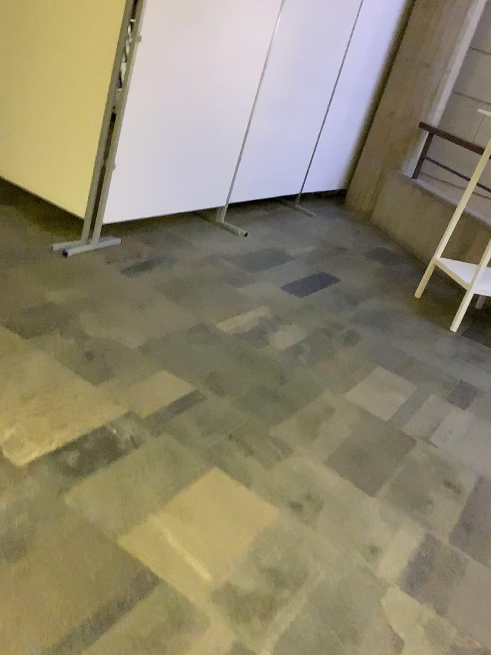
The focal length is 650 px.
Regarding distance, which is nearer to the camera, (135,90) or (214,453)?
(214,453)

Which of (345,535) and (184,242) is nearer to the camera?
(345,535)

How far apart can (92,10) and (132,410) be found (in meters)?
1.96

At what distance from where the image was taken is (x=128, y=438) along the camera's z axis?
6.74 ft

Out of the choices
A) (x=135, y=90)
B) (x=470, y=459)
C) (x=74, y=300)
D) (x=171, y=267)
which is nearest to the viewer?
(x=470, y=459)

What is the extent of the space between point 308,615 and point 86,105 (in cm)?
252

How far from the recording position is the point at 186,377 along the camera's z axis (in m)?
2.49

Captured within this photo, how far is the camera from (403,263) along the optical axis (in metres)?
4.79

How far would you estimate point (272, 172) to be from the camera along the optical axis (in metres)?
4.73

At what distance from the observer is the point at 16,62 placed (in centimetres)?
329

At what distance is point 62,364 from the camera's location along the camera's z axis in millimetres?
2312

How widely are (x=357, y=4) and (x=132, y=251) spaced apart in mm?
2732

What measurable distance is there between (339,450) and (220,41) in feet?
7.67

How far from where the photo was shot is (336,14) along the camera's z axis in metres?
4.45

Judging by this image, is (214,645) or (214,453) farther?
(214,453)

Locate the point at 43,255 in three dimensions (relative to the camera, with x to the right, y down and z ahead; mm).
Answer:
(-971, -349, 3111)

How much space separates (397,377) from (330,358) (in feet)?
1.08

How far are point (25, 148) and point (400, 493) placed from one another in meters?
2.57

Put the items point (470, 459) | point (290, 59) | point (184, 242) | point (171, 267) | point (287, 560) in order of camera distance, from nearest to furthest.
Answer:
point (287, 560) → point (470, 459) → point (171, 267) → point (184, 242) → point (290, 59)

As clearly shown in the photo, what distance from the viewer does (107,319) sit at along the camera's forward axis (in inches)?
107

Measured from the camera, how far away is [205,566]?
1681mm

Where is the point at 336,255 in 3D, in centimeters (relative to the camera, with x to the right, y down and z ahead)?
(64, -51, 452)

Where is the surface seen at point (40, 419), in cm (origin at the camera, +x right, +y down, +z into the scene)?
(-63, 28, 202)
